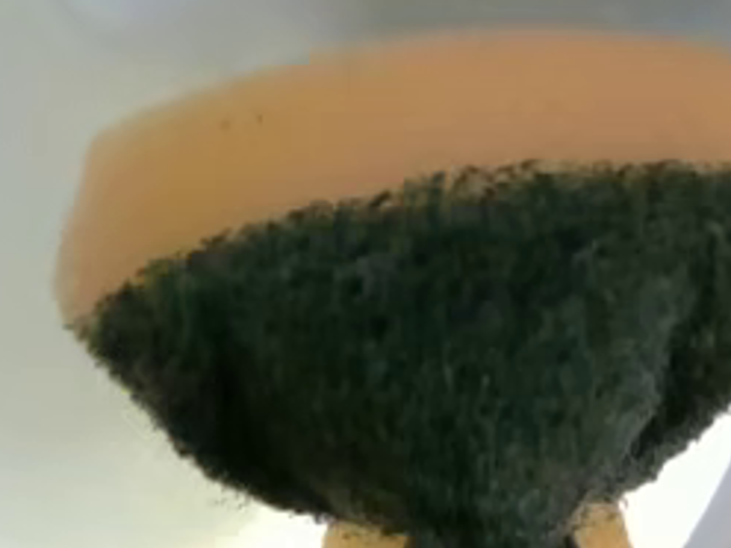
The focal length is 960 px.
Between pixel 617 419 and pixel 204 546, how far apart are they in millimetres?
85

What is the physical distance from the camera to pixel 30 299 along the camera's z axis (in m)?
0.124

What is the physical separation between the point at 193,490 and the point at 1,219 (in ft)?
0.146

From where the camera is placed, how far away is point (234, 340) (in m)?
0.069

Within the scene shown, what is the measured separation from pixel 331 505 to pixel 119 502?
0.069m

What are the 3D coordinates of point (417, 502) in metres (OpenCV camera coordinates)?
(0.004, 0.016, 0.070)

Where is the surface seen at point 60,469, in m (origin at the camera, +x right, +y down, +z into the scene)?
(-0.039, 0.025, 0.131)

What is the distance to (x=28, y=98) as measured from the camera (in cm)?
11.8

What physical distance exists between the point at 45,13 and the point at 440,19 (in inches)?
1.95

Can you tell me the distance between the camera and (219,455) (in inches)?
2.96

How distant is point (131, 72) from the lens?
12.0 cm

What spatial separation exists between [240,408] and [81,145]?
0.061 metres

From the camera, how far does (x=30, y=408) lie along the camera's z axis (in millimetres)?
128

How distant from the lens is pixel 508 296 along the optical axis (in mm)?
65

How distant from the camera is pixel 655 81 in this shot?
0.141m

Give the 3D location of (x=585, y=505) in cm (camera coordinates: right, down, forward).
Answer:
(1.7, 1.8, 7.4)

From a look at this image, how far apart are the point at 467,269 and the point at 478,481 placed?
0.016 m

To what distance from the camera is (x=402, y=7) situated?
128mm
